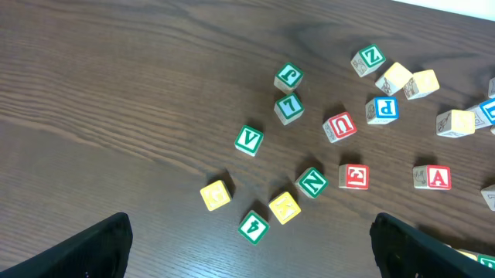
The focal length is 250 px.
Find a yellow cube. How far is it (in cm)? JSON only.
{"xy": [284, 207], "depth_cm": 31.7}
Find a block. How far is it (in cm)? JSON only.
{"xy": [368, 59], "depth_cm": 35.5}
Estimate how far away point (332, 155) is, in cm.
35.8
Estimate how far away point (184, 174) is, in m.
0.358
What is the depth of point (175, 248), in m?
0.338
